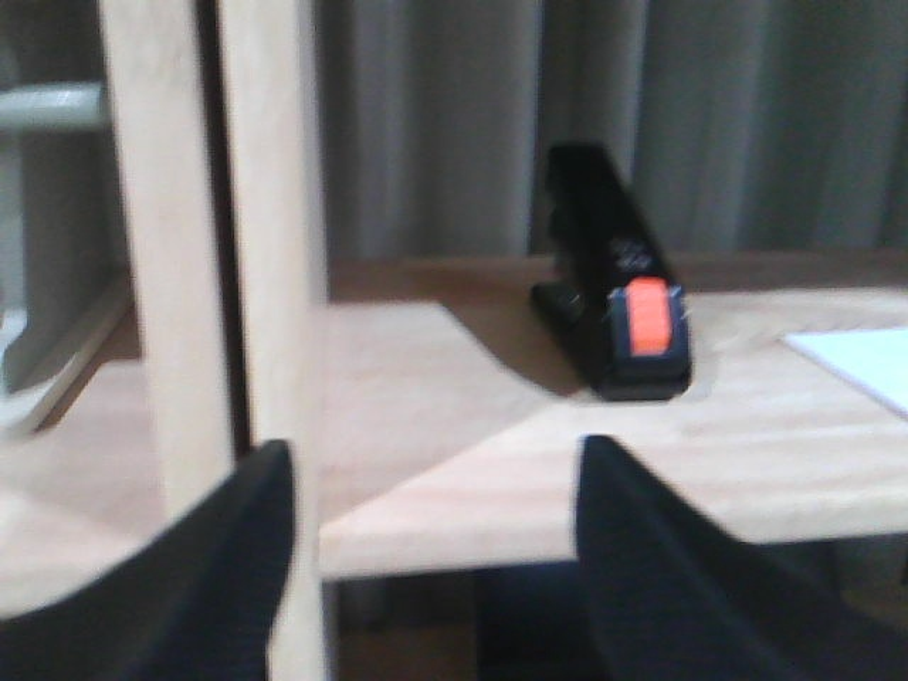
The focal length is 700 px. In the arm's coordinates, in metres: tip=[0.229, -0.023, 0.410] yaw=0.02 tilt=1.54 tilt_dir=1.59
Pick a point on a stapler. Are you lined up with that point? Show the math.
Stapler: pixel (624, 307)
Going straight down, the gripper lands: below the image
Offset right in the image ≈ 0.082 m
Offset up in the image ≈ 0.171 m
Image right, in the arm's axes = (cos(yaw), sin(yaw)) = (cos(0.02), sin(0.02)) = (1.000, 0.020)
Image up, in the arm's axes = (-sin(yaw), cos(yaw)) = (-0.020, 1.000)
Move = offset right · image right + offset up · image up = 0.082 · (1.000, 0.020) + 0.171 · (-0.020, 1.000) = (0.079, 0.173) m
New position = tip + move = (0.229, -0.023) + (0.079, 0.173) = (0.308, 0.150) m
Distance to move = √(0.079² + 0.173²) = 0.190 m
Lined up (within 0.02 m)? 0.190 ≥ 0.02, so no
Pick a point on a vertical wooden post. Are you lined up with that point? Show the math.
Vertical wooden post: pixel (172, 216)
Going straight down, the gripper lands: below the image
Offset right in the image ≈ -0.065 m
Offset up in the image ≈ 0.070 m
Image right, in the arm's axes = (cos(yaw), sin(yaw)) = (cos(0.02), sin(0.02)) = (1.000, 0.020)
Image up, in the arm's axes = (-sin(yaw), cos(yaw)) = (-0.020, 1.000)
Move = offset right · image right + offset up · image up = -0.065 · (1.000, 0.020) + 0.070 · (-0.020, 1.000) = (-0.066, 0.069) m
New position = tip + move = (0.229, -0.023) + (-0.066, 0.069) = (0.163, 0.046) m
Distance to move = √((-0.066)² + 0.069²) = 0.095 m
Lined up (within 0.02 m)? 0.095 ≥ 0.02, so no
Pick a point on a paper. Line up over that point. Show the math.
Paper: pixel (857, 361)
Going straight down, the gripper lands: below the image
Offset right in the image ≈ 0.211 m
Offset up in the image ≈ 0.204 m
Image right, in the arm's axes = (cos(yaw), sin(yaw)) = (cos(0.02), sin(0.02)) = (1.000, 0.020)
Image up, in the arm's axes = (-sin(yaw), cos(yaw)) = (-0.020, 1.000)
Move = offset right · image right + offset up · image up = 0.211 · (1.000, 0.020) + 0.204 · (-0.020, 1.000) = (0.207, 0.208) m
New position = tip + move = (0.229, -0.023) + (0.207, 0.208) = (0.436, 0.185) m
Distance to move = √(0.207² + 0.208²) = 0.293 m
Lined up to begin with (within 0.02 m)? 0.293 ≥ 0.02, so no
